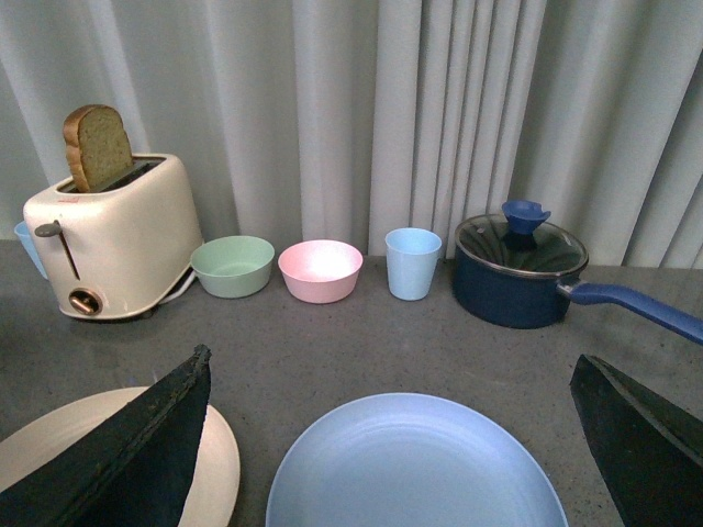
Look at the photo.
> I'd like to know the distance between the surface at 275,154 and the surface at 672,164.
589 mm
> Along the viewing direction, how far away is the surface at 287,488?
341 mm
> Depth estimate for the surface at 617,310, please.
593 mm
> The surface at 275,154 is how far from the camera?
675 mm
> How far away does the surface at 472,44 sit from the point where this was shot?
552 mm
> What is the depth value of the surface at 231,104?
603 mm
